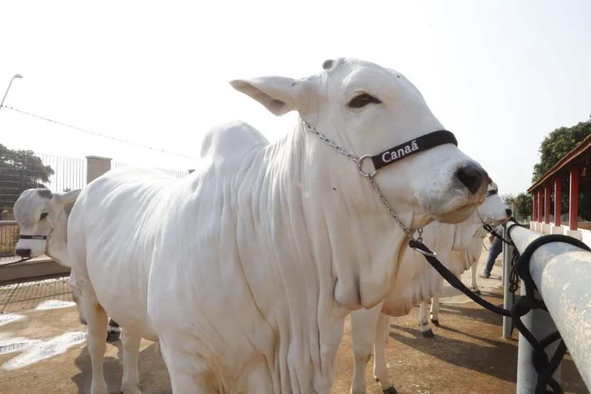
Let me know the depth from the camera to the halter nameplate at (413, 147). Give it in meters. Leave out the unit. 1.17
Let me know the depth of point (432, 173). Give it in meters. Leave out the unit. 1.13
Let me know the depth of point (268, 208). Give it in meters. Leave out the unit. 1.46
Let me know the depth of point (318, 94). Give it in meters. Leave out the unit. 1.38
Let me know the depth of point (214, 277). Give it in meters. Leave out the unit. 1.46
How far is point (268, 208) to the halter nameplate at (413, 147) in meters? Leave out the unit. 0.51
